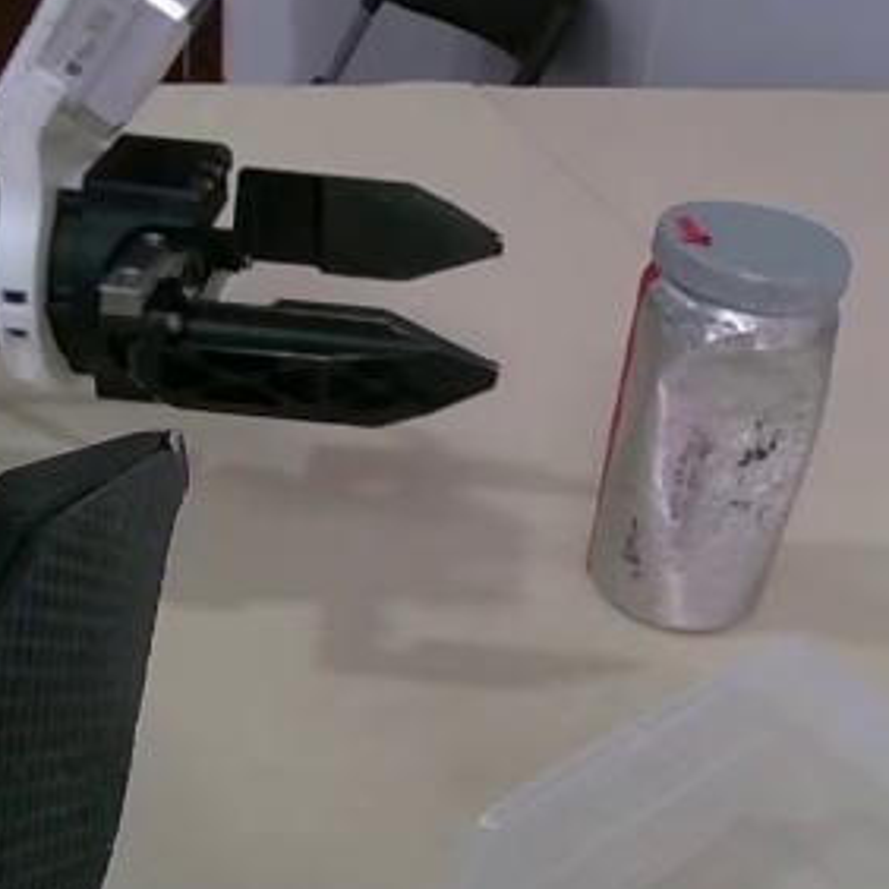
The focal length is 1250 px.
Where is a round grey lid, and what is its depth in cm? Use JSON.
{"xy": [764, 260], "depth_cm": 29.8}
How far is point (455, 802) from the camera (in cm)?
27.4
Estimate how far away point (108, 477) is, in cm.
8.7
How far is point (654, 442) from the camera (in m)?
0.310
